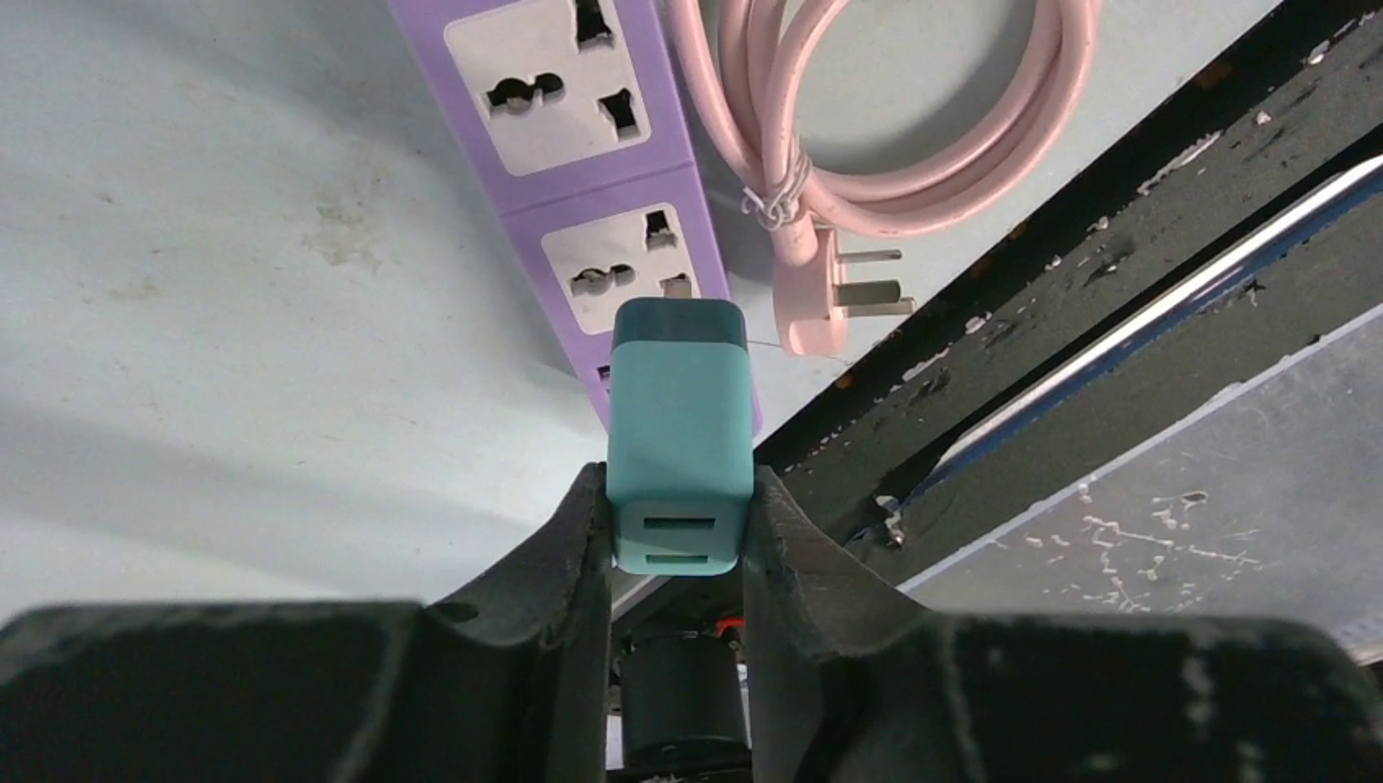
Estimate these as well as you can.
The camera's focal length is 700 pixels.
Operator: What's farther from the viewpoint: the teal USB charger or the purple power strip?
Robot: the purple power strip
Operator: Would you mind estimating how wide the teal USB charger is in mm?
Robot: 25 mm
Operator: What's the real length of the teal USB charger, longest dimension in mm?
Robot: 54 mm
